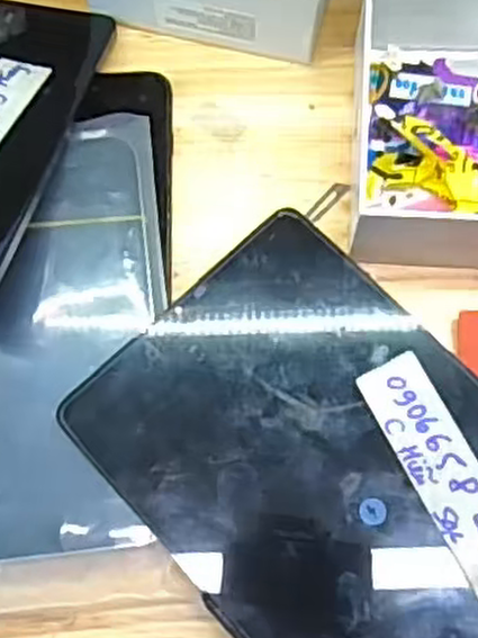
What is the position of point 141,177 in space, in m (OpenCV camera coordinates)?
(-0.039, -0.057, 0.325)

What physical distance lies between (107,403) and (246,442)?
5.3 centimetres

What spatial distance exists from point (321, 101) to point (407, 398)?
0.447ft

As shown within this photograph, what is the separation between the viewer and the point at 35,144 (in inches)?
12.35

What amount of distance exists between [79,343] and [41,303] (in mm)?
22

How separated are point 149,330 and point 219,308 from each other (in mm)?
28

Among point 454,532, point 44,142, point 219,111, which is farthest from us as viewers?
point 219,111

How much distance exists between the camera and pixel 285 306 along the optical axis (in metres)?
0.31

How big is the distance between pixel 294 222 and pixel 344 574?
0.425 feet

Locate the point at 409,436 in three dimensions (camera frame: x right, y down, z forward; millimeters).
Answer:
(60, 41, 291)

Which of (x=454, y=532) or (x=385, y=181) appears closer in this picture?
(x=454, y=532)

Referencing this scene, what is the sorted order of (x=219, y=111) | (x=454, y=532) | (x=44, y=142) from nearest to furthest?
1. (x=454, y=532)
2. (x=44, y=142)
3. (x=219, y=111)

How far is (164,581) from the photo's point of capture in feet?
0.95

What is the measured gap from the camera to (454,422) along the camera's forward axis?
291mm

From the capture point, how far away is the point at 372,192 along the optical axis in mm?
331

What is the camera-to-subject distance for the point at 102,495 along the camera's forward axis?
287 millimetres

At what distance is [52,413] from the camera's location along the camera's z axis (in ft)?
0.97

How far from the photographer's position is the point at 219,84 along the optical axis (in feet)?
1.16

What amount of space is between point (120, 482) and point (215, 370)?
5.2 cm

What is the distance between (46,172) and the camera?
12.28 inches

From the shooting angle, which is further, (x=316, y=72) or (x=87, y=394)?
(x=316, y=72)

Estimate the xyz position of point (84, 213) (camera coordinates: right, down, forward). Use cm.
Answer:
(-6.1, -4.2, 31.9)

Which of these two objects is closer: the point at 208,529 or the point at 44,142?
the point at 208,529
